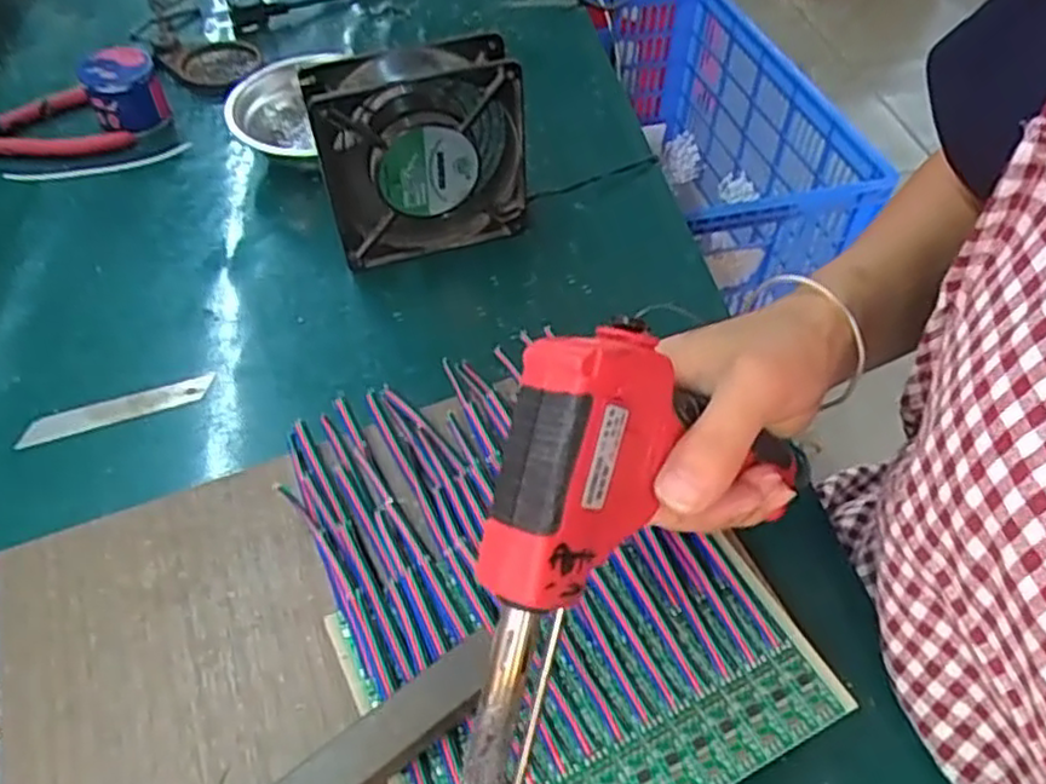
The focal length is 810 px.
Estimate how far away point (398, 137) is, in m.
0.48
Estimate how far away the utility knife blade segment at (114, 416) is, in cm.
44.8
